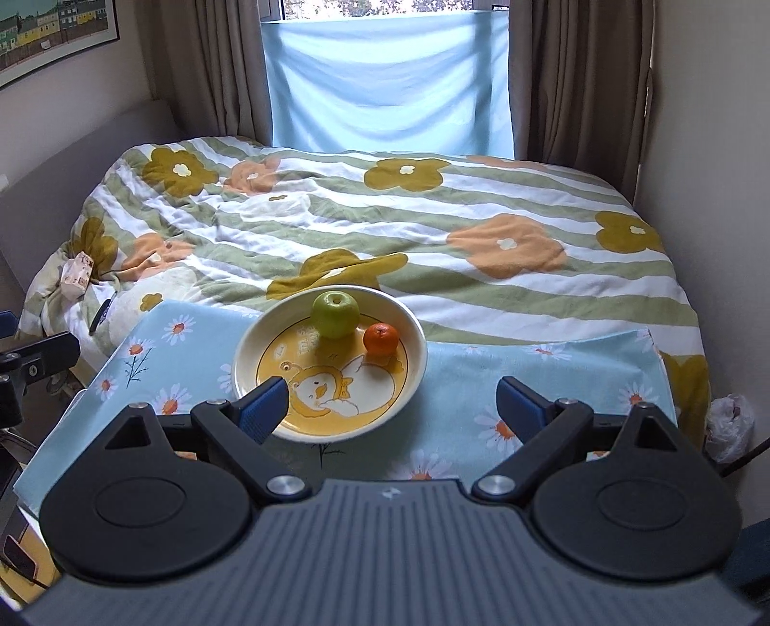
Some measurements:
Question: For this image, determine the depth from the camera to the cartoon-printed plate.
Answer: I'd estimate 14.5 in.

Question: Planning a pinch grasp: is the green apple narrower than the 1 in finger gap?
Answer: no

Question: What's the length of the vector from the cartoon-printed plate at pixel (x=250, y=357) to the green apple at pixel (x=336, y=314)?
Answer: Estimated: 4.2 in.

